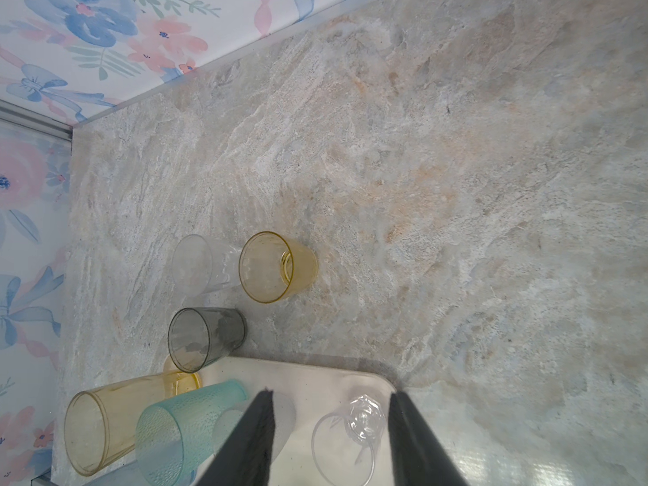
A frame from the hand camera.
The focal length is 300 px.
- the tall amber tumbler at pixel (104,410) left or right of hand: left
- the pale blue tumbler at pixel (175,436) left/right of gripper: left
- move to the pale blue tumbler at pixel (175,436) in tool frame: 17.0 cm left, 22.6 cm down, 13.0 cm forward
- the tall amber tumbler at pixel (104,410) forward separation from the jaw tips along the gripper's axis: 15.4 cm
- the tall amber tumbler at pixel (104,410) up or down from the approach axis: down
